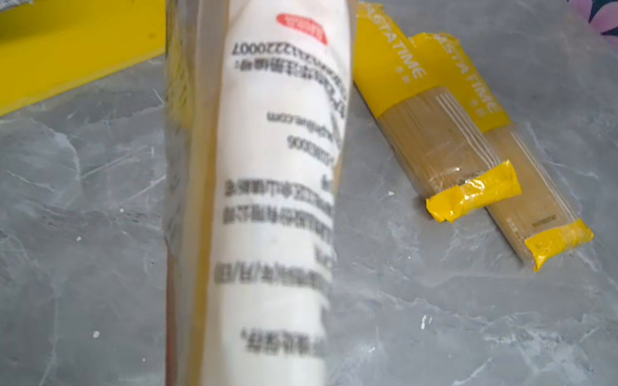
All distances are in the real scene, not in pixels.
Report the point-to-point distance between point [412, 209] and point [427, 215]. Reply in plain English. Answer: Approximately 0.016m.
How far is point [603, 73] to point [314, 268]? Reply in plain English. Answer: Somewhere around 0.694m.
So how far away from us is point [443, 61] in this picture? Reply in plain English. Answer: Around 0.503m.
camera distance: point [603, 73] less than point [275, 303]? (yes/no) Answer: No.
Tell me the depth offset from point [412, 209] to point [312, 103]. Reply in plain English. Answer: Just about -0.363m.
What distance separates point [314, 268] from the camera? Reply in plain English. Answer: Close to 0.067m.
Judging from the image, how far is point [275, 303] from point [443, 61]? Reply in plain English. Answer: Estimated: 0.494m.
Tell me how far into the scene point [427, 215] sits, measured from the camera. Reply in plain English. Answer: 0.441m, roughly.
